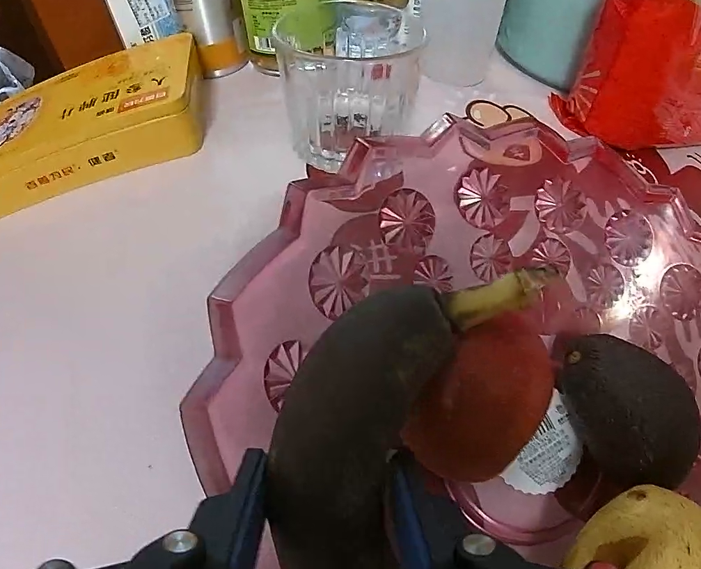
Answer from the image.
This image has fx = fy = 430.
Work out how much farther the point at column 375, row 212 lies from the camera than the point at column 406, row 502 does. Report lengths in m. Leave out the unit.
0.089

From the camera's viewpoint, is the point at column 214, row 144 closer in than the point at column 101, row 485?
no

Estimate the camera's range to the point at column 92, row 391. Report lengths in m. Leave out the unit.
0.184

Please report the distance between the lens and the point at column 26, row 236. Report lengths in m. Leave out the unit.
0.234

